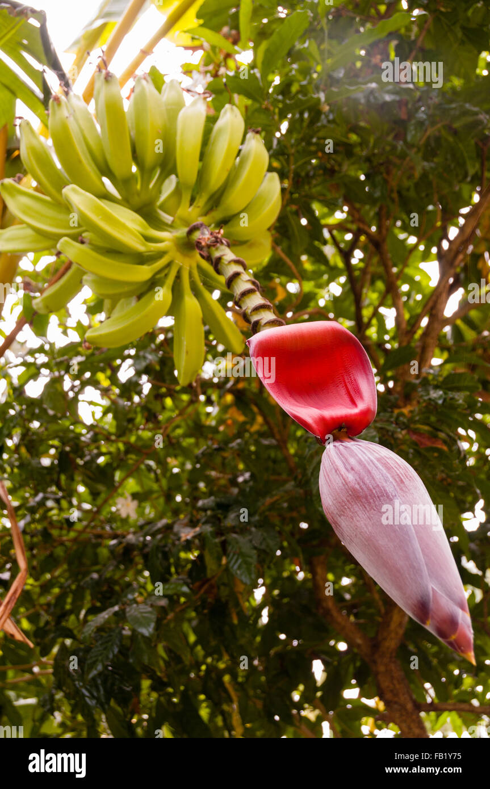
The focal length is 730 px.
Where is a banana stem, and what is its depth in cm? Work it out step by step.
Position in the image: (235, 277)
Edges: (196, 222), (271, 327)
Span in the image = sqrt((271 - 196)**2 + (327 - 222)**2) = 129 px
Physical span ~ 11.1 cm
Depth = focal length * physical span / span in the image = 730 * 11.1 / 129 = 62.8 cm
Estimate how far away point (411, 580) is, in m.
0.44
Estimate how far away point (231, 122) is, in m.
0.93
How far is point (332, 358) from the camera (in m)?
0.51
